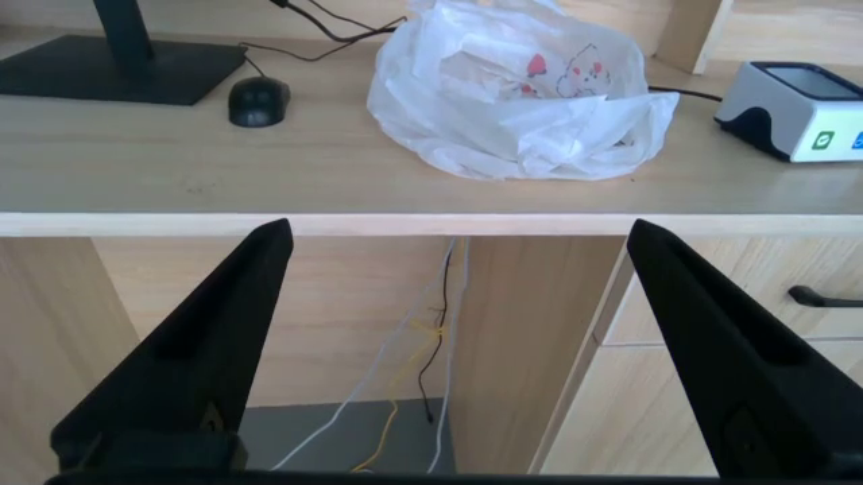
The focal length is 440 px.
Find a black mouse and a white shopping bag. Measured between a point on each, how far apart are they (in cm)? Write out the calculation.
Black mouse: pixel (256, 100), depth ≈ 41.1 cm
White shopping bag: pixel (519, 88), depth ≈ 52.6 cm
Offset in the image plane ≈ 27.6 cm
Depth offset = 52.6 - 41.1 = 11.5 cm
Distance = sqrt(offset in the image plane^2 + depth offset^2) = sqrt(27.6^2 + 11.5^2) = 29.9 cm
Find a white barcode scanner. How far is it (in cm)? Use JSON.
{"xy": [796, 111], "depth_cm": 40.6}
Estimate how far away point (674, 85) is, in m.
0.613
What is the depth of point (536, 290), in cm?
55.9
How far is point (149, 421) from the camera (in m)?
0.068
